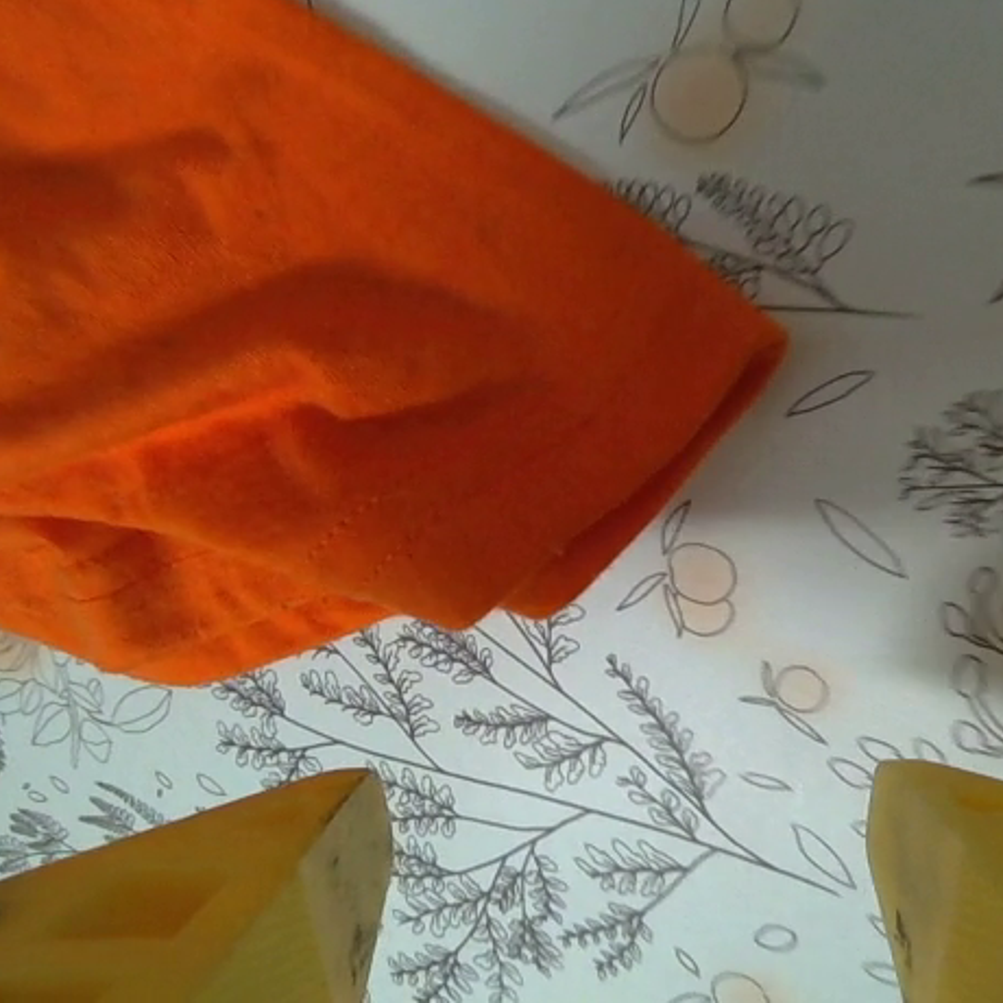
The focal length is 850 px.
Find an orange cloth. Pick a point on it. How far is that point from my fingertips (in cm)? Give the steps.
Where the fingertips would meet: pixel (630, 803), depth ≈ 9.3 cm
Orange cloth: pixel (295, 358), depth ≈ 11.7 cm
Ahead = object depth − fingertip depth = 11.7 − 9.3 = 2.4 cm
Right of the fingertips ≈ -4.6 cm
Down from the fingertips ≈ -5.2 cm
Straight-line distance = √(ahead² + right² + down²) = √(2.4² + (-4.6)² + (-5.2)²) = 7.3 cm
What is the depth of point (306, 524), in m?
0.117
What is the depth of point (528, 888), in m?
0.141
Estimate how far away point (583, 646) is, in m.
0.125
